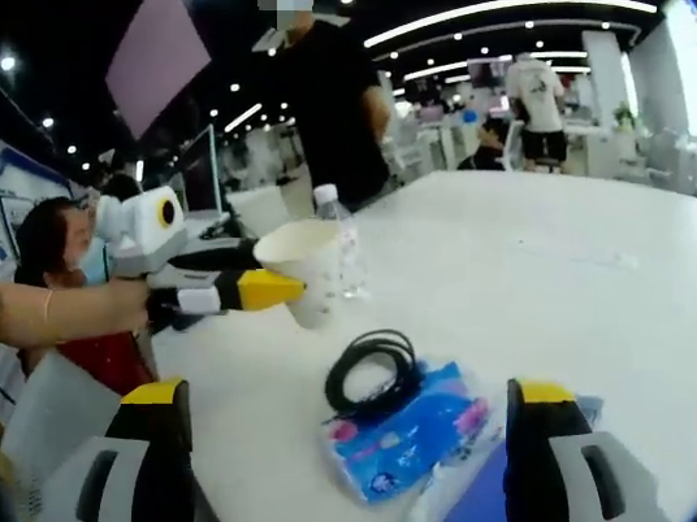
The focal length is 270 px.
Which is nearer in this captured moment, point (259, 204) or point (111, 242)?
point (111, 242)

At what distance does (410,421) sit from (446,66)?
5.995 meters

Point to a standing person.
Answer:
[320, 100]

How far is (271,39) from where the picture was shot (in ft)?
7.959

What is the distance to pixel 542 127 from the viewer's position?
175.6cm

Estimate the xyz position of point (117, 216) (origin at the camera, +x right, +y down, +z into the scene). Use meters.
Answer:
(-0.186, -0.037, 0.162)

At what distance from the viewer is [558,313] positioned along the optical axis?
26.8 cm

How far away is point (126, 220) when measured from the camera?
16.8 centimetres

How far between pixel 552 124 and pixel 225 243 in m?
2.654

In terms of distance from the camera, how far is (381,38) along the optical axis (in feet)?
11.247

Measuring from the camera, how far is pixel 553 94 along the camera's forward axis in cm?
155.0

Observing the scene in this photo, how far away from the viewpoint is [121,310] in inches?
7.46

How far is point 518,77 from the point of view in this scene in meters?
1.702

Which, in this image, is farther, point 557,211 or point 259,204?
point 259,204

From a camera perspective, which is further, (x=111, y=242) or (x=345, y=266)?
(x=345, y=266)

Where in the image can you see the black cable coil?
[372, 373]

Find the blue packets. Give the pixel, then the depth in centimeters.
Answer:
(411, 438), 19.1 centimeters

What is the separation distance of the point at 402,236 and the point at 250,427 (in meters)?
0.478

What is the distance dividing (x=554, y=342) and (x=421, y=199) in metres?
0.636

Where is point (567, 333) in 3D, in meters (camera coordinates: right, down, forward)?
(0.255, 0.083, 0.238)
